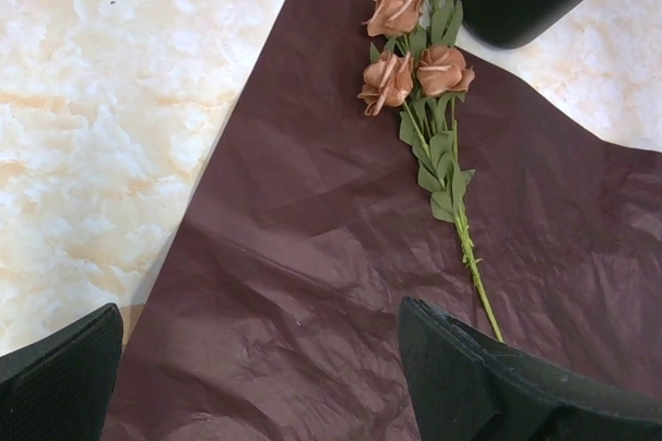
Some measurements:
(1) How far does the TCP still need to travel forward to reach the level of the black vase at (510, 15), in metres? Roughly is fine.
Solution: 0.35 metres.
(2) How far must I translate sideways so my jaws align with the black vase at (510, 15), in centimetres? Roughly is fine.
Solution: Right 22 centimetres.
